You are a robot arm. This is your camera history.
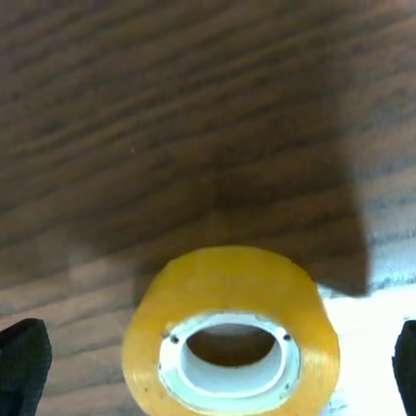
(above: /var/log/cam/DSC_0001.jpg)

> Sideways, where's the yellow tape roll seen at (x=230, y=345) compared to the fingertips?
4 mm to the right.
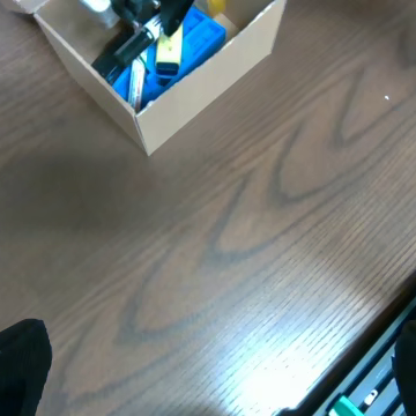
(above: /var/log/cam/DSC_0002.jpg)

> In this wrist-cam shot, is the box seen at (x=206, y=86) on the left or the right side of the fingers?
Left.
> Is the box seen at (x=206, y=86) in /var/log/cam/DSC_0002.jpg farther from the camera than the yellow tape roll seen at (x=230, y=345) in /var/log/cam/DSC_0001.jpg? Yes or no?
Yes.
